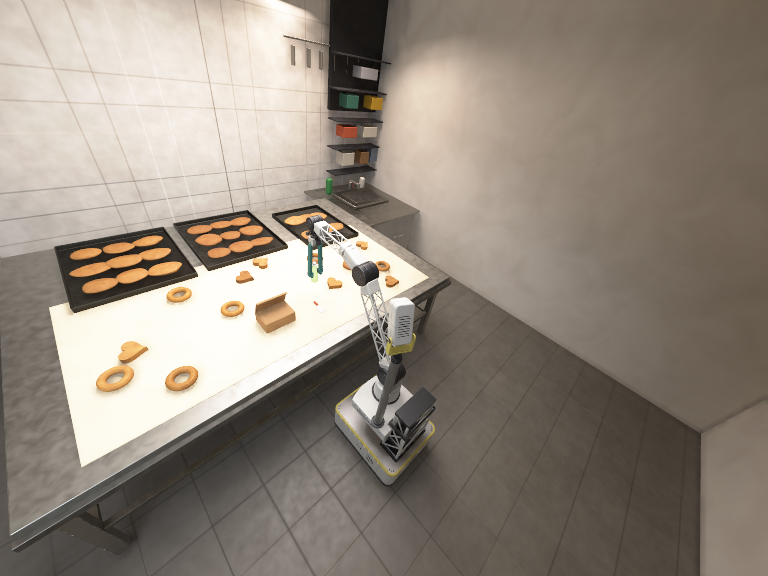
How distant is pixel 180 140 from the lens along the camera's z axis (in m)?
2.899

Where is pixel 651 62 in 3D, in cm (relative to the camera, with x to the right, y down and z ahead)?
(212.3, -179.0, 223.3)

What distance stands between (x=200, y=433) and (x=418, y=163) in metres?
3.933

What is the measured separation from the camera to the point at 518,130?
3042mm

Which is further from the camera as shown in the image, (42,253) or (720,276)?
(720,276)

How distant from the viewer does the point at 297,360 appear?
1795mm

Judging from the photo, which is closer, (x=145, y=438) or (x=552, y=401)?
(x=145, y=438)

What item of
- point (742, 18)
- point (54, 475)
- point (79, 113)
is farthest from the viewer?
point (79, 113)

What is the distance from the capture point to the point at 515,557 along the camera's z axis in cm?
187.1

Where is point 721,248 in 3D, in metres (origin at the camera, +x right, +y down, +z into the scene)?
(2.782, -0.326, 2.319)

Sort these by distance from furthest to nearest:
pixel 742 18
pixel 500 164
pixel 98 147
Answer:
1. pixel 500 164
2. pixel 98 147
3. pixel 742 18

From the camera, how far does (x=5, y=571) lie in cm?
149.6

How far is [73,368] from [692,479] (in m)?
4.666

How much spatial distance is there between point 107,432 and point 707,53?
440.7 cm

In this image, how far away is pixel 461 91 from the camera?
3310 mm

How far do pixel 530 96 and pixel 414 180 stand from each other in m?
1.741

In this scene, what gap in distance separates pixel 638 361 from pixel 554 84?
9.729 ft

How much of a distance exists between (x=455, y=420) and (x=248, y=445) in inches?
68.04

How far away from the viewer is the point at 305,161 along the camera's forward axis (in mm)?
3997

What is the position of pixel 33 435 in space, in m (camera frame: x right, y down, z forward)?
(-1.589, 0.669, 1.275)

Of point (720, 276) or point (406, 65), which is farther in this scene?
point (406, 65)

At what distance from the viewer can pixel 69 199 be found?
2568 mm

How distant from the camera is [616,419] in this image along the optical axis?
2829 mm
